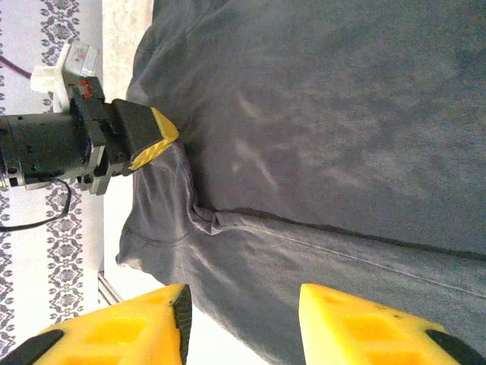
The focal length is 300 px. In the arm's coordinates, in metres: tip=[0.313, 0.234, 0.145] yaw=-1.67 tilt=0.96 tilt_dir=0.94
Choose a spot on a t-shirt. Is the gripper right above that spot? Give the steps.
T-shirt: pixel (326, 114)
Going straight down, the gripper lands at: (416, 241)
Gap right in the picture ≈ -0.061 m
Gap up in the picture ≈ 0.085 m
Picture right, in the arm's axes = (cos(yaw), sin(yaw)) = (cos(-1.67), sin(-1.67)) = (-0.099, -0.995)
Picture up, in the arm's axes = (-sin(yaw), cos(yaw)) = (0.995, -0.099)
Move = gap right * picture right + gap up * picture up = -0.061 * (-0.099, -0.995) + 0.085 * (0.995, -0.099) = (0.091, 0.052) m
Goal = tip + move = (0.313, 0.234) + (0.091, 0.052) = (0.404, 0.286) m
Length of the move = sqrt(0.091^2 + 0.052^2) = 0.105 m
Lined up (within 0.02 m)? 0.105 >= 0.02, so no
